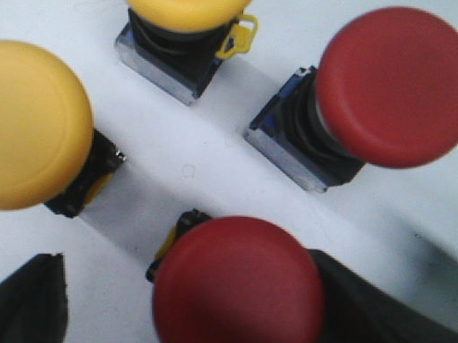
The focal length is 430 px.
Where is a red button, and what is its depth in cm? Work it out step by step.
Position in the image: (238, 300)
Opposite edges: (153, 304), (322, 304)
Size in the image = 322 - 153 = 169 px
Actual size ~ 3.7 cm
Depth = focal length * actual size / size in the image = 430 * 3.7 / 169 = 9.4 cm
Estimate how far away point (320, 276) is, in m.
0.105
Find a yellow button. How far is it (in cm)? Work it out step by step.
Position in the image: (5, 119)
Opposite edges: (5, 41), (5, 208)
Size in the image = 208 - 41 = 167 px
Actual size ~ 3.7 cm
Depth = focal length * actual size / size in the image = 430 * 3.7 / 167 = 9.5 cm
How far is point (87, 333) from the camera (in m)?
0.165
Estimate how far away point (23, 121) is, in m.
0.095
